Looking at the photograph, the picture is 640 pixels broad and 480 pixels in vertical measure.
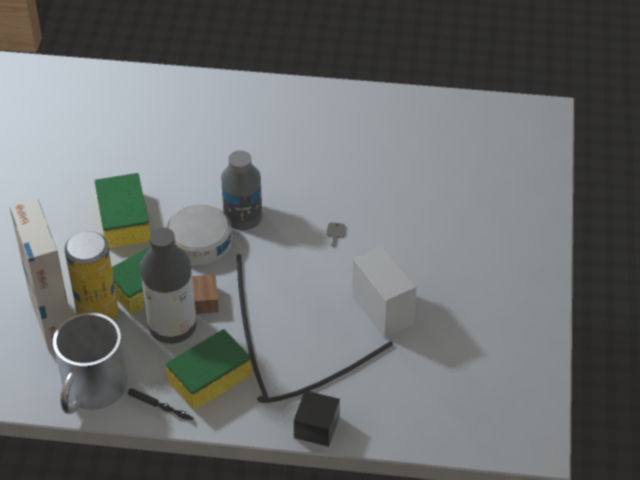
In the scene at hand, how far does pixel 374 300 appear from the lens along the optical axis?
185.1cm

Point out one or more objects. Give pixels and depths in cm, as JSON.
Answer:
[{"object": "bottle", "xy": [168, 289], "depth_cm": 178.7}]

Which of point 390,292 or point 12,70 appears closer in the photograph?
point 390,292

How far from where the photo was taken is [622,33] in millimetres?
3271

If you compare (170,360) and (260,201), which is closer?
(170,360)

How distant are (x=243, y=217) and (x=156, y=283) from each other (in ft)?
0.761

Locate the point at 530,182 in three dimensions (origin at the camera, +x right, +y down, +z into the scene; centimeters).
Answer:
(29.2, -8.0, 205.5)

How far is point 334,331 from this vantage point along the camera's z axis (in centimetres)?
187.9

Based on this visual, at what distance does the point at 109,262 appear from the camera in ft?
5.952

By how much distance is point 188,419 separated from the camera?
1.785 metres

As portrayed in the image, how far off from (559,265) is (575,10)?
1499mm

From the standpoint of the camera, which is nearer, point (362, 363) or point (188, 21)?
point (362, 363)

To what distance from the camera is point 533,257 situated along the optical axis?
1.962 metres

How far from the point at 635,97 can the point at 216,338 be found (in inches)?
62.55

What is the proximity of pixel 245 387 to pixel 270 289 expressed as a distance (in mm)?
159

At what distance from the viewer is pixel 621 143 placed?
3040 mm

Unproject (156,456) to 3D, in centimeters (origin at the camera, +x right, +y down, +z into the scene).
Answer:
(-27.9, 36.9, 252.9)

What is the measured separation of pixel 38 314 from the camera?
6.026 ft
